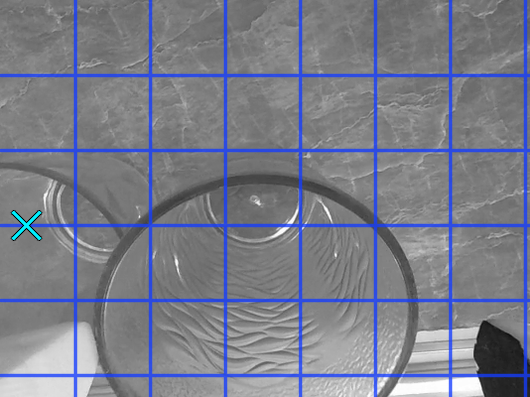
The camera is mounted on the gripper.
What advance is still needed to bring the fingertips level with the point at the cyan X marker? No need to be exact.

13 cm

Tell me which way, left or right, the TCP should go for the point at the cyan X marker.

Left

